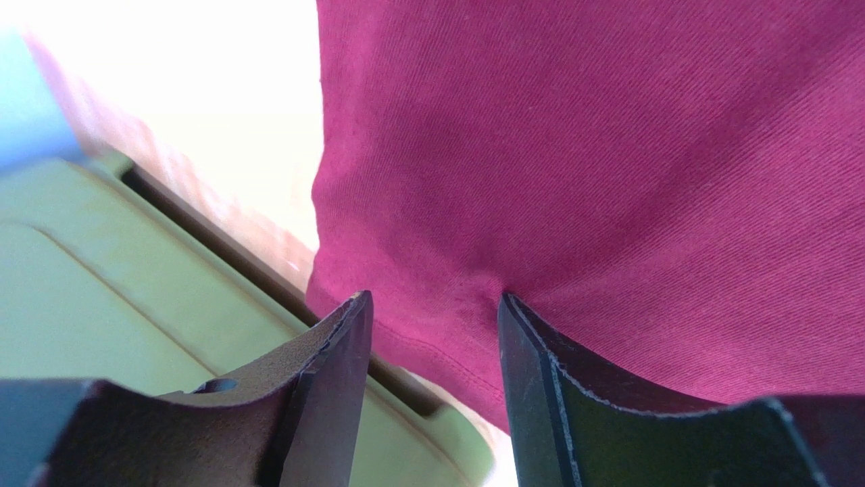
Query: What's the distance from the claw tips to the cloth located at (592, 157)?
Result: 73 mm
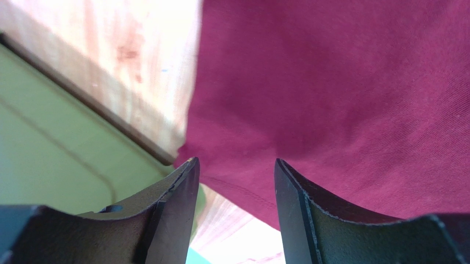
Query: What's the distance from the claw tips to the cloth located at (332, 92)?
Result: 69 mm
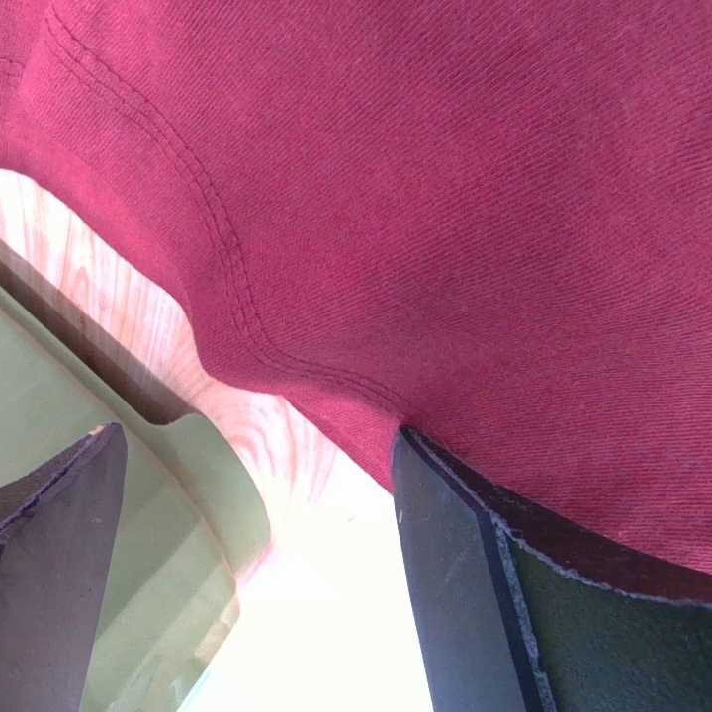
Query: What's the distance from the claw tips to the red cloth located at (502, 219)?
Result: 74 mm
